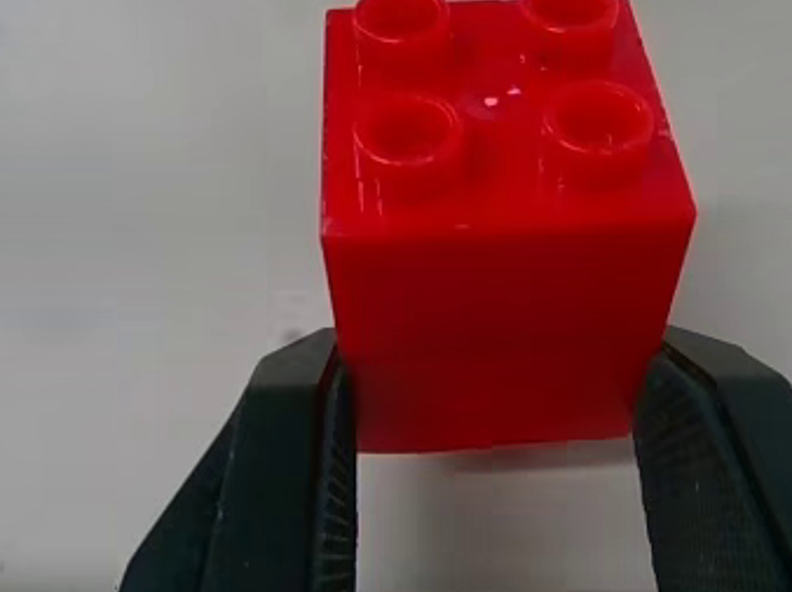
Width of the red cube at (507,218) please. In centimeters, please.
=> Just about 3.0 centimeters.
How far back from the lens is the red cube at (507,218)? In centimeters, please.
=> 7.6 centimeters or so.
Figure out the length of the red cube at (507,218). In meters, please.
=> It's 0.044 meters long.
